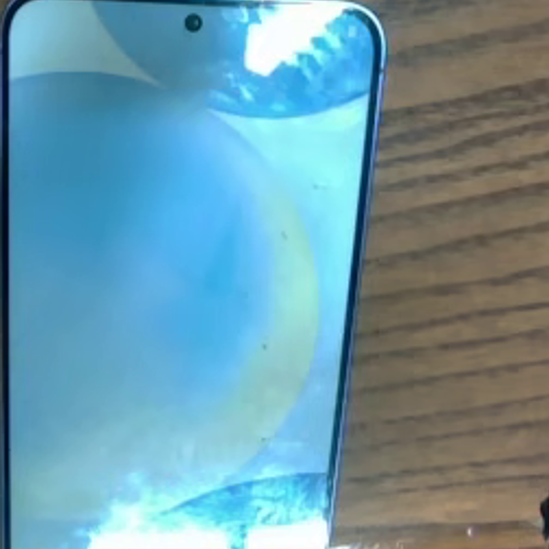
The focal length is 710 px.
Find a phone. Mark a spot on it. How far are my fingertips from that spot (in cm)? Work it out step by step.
Where the fingertips would meet: at (164, 489), depth ≈ 9.5 cm
Phone: at (192, 99), depth ≈ 13.9 cm
Ahead = object depth − fingertip depth = 13.9 − 9.5 = 4.4 cm
Right of the fingertips ≈ 0.5 cm
Down from the fingertips ≈ -6.1 cm
Total distance = √(ahead² + right² + down²) = √(4.4² + 0.5² + (-6.1)²) = 7.5 cm
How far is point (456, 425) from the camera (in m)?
0.166
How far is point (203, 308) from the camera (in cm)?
14.9
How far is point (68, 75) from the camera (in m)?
0.138
